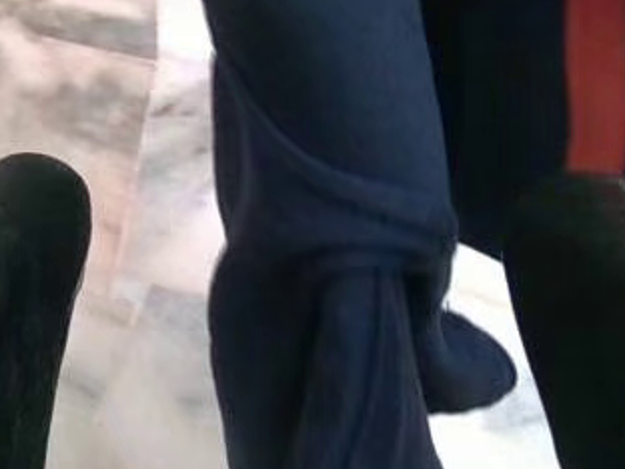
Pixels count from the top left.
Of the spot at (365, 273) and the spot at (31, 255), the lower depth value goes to the spot at (31, 255).
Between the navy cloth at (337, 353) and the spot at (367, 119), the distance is 2.8 centimeters.
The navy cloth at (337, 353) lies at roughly 9.9 centimeters from the camera.
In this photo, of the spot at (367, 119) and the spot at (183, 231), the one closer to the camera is the spot at (367, 119).
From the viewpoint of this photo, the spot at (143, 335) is 82.0 centimeters away.
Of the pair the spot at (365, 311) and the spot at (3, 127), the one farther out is the spot at (3, 127).
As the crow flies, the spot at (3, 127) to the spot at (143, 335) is 32.6 centimeters.
